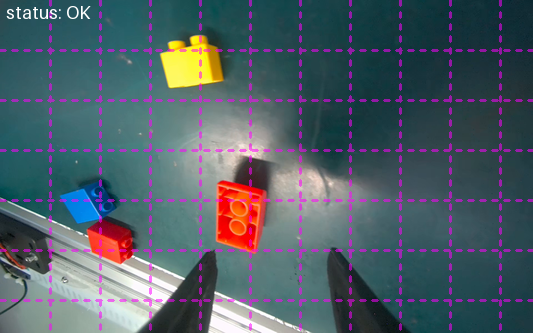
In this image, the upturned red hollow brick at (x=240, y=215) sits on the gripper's left.
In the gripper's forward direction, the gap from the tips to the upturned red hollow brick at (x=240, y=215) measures 0.037 m.
